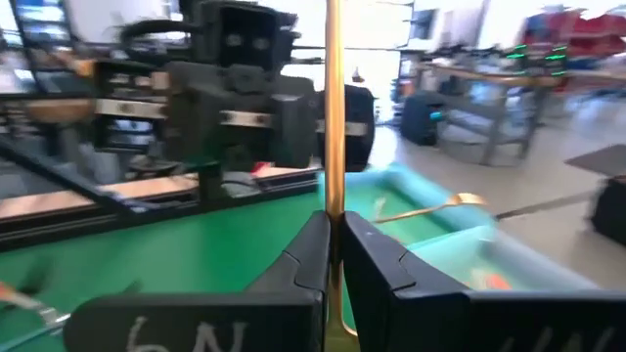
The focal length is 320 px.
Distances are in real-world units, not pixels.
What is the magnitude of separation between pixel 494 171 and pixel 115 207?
3.311 metres

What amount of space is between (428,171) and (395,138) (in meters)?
1.032

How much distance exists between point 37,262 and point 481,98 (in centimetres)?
379.2

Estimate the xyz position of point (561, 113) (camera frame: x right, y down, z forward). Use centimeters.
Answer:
(395.5, -96.5, 497.5)

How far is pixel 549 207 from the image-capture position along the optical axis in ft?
7.991

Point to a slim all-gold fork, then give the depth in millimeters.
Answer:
[333,116], 102 millimeters

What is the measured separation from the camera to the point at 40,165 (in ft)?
1.457

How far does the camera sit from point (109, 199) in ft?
1.641

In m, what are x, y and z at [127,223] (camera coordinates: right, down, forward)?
(-0.307, 0.081, 0.529)

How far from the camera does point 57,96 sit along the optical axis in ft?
4.218

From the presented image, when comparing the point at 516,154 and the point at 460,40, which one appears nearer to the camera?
the point at 516,154

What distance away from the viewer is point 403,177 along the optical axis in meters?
0.656

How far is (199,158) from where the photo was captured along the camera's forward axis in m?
0.181

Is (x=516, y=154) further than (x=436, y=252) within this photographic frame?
Yes

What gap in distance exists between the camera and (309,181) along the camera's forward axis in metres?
0.685

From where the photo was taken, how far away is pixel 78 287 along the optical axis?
15.96 inches

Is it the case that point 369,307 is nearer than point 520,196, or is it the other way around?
point 369,307

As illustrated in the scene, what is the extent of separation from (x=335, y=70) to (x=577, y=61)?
16.245 feet
